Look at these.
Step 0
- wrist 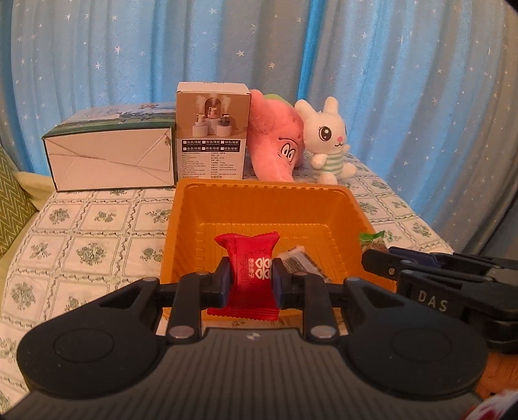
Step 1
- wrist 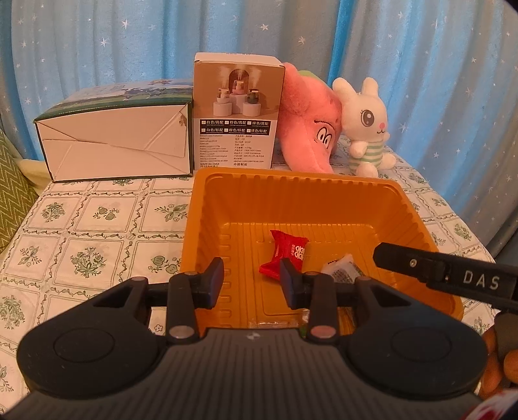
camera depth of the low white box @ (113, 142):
317 mm
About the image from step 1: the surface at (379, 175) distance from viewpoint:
456 mm
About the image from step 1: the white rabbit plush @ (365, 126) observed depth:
366 mm
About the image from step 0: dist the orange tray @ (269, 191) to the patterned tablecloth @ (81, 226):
319 mm
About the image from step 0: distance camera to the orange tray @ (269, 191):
364 mm
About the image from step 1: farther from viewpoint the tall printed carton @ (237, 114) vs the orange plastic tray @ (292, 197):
The tall printed carton
